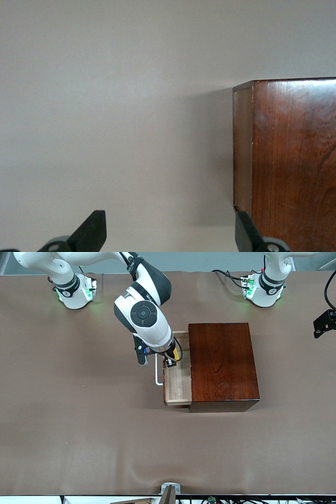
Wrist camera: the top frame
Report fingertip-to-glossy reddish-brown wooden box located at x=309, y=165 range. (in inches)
13.5 inches

